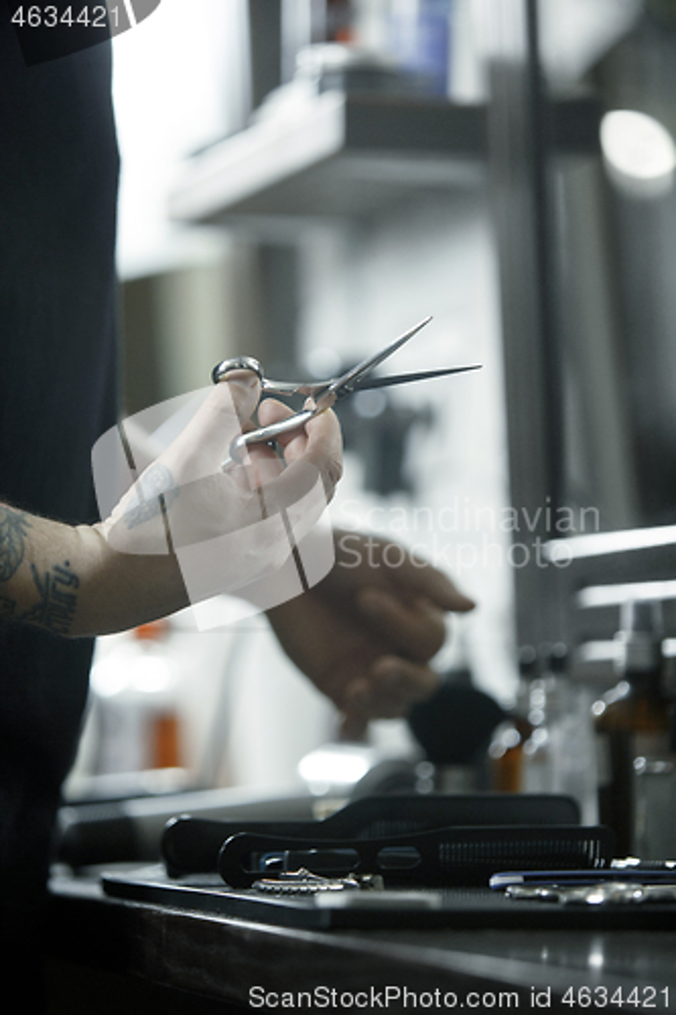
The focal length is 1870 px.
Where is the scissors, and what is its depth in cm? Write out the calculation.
Position in the image: (319, 390)
Edges: (230, 445), (480, 364)
Apparent size = √((480 − 230)² + (445 − 364)²) = 263 px
True size ≈ 15.2 cm
Depth = focal length × true size ÷ apparent size = 1870 × 15.2 ÷ 263 = 108.1 cm
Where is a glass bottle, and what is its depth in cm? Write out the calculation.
Position in the image: (632, 717)
Edges: (618, 855), (646, 601)
Apparent size = √((646 − 618)² + (855 − 601)²) = 256 px
True size ≈ 18.8 cm
Depth = focal length × true size ÷ apparent size = 1870 × 18.8 ÷ 256 = 137.3 cm
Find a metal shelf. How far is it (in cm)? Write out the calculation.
Position in the image: (350, 157)
Edges: (175, 189), (597, 116)
Apparent size = √((597 − 175)² + (189 − 116)²) = 428 px
True size ≈ 47.8 cm
Depth = focal length × true size ÷ apparent size = 1870 × 47.8 ÷ 428 = 208.8 cm
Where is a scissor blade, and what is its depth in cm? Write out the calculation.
Position in the image: (409, 378)
Edges: (356, 386), (480, 366)
Apparent size = √((480 − 356)² + (386 − 366)²) = 126 px
True size ≈ 7.3 cm
Depth = focal length × true size ÷ apparent size = 1870 × 7.3 ÷ 126 = 108.3 cm
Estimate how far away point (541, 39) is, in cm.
182.9
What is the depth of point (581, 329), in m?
1.716
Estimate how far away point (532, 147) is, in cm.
182.0
